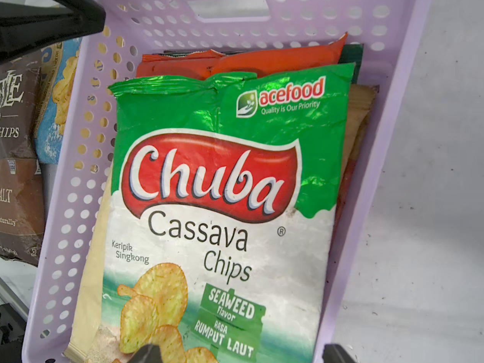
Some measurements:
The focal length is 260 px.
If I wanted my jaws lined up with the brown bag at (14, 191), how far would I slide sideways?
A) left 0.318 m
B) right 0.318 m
A)
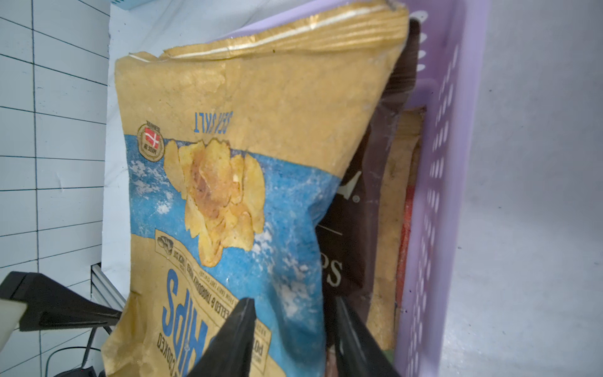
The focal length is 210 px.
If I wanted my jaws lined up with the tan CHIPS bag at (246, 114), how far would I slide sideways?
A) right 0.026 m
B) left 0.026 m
B)
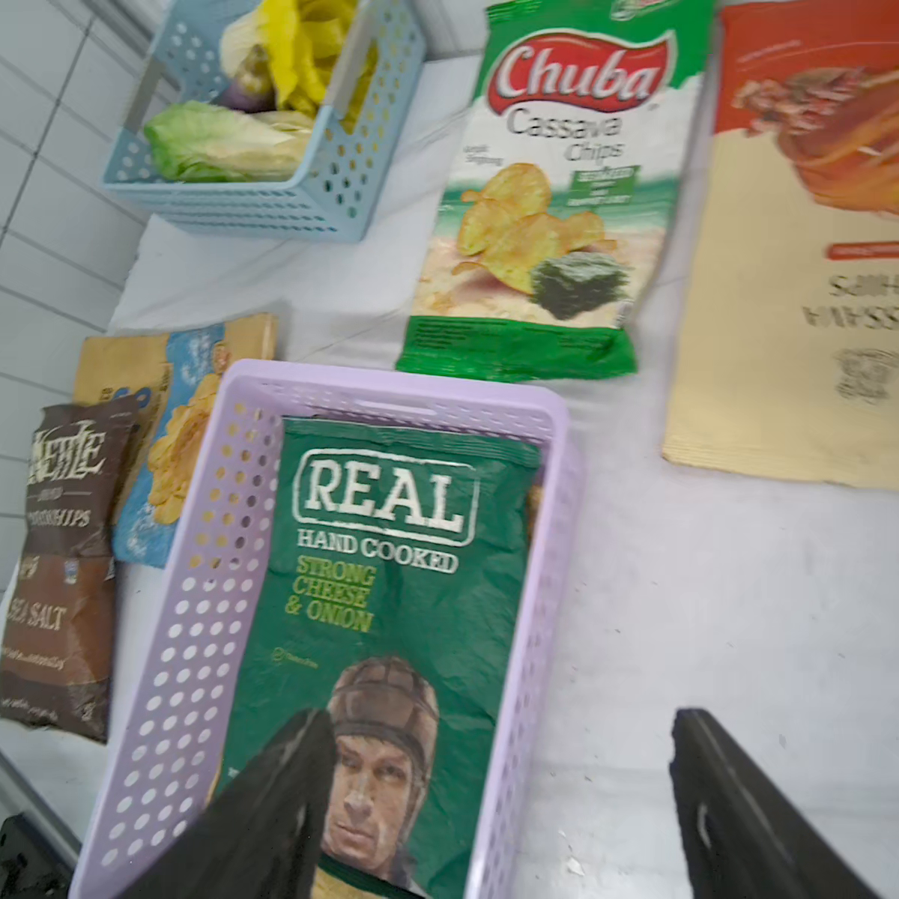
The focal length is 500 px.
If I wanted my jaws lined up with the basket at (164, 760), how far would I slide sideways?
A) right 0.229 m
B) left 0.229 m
B)
